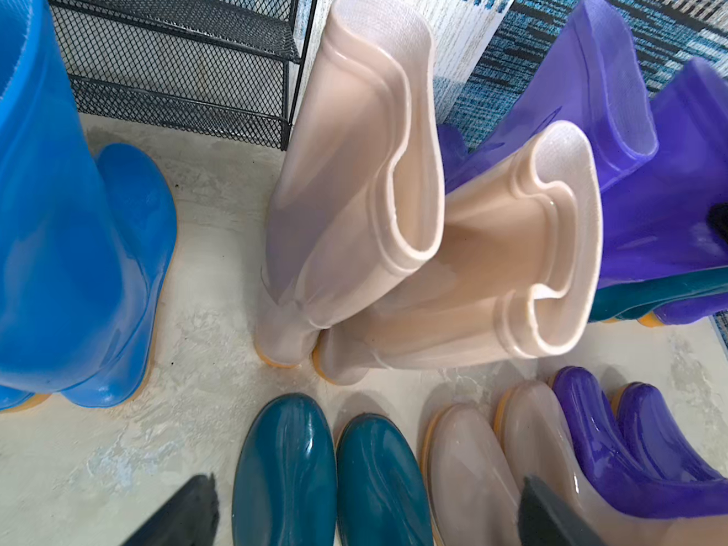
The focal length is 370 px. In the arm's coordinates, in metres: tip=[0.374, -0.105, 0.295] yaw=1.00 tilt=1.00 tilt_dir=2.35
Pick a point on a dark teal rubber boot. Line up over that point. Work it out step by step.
Dark teal rubber boot: at (286, 468)
Spot straight below the gripper: (278, 497)
Offset right in the picture ≈ 0.004 m
Offset up in the picture ≈ 0.018 m
Picture right, in the arm's axes = (cos(yaw), sin(yaw)) = (cos(1.00), sin(1.00)) = (0.540, 0.841)
Picture up, in the arm's axes = (-sin(yaw), cos(yaw)) = (-0.841, 0.540)
Move = offset right × picture right + offset up × picture up = 0.004 × (0.540, 0.841) + 0.018 × (-0.841, 0.540) = (-0.013, 0.013) m
Target = tip + move = (0.374, -0.105) + (-0.013, 0.013) = (0.361, -0.092) m
Distance to move = √((-0.013)² + 0.013²) = 0.018 m
Lined up before the move (within 0.02 m)? 0.018 < 0.02, so yes
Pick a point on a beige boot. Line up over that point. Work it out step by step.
Beige boot: at (356, 202)
Spot straight below the gripper: (278, 497)
Offset right in the picture ≈ 0.004 m
Offset up in the picture ≈ 0.116 m
Picture right, in the arm's axes = (cos(yaw), sin(yaw)) = (cos(1.00), sin(1.00)) = (0.540, 0.841)
Picture up, in the arm's axes = (-sin(yaw), cos(yaw)) = (-0.841, 0.540)
Move = offset right × picture right + offset up × picture up = 0.004 × (0.540, 0.841) + 0.116 × (-0.841, 0.540) = (-0.095, 0.066) m
Target = tip + move = (0.374, -0.105) + (-0.095, 0.066) = (0.279, -0.039) m
Distance to move = √((-0.095)² + 0.066²) = 0.116 m
Lined up before the move (within 0.02 m)? 0.116 ≥ 0.02, so no
